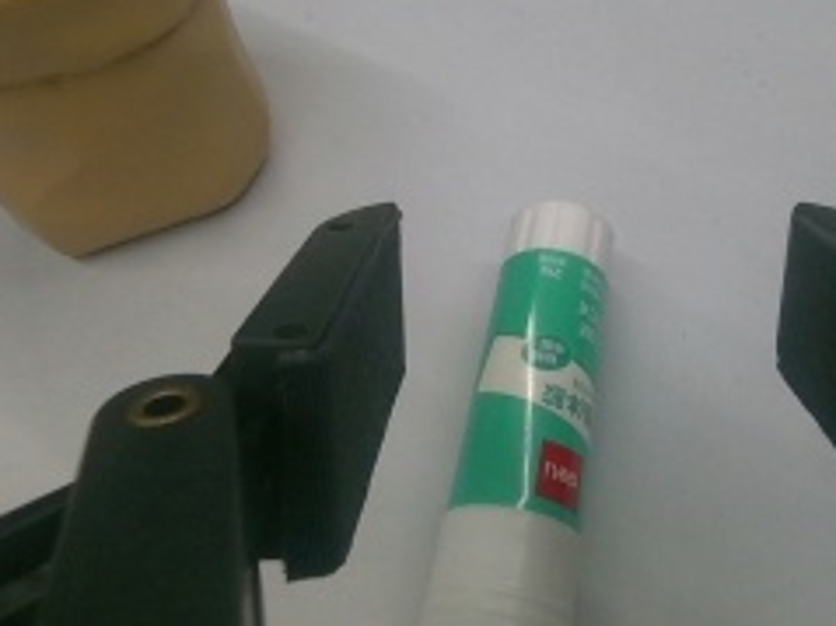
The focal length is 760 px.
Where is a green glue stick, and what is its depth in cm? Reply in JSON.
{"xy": [501, 585], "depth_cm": 12.5}
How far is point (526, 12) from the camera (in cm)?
26.1
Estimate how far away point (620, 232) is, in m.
0.200
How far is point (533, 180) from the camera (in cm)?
21.2
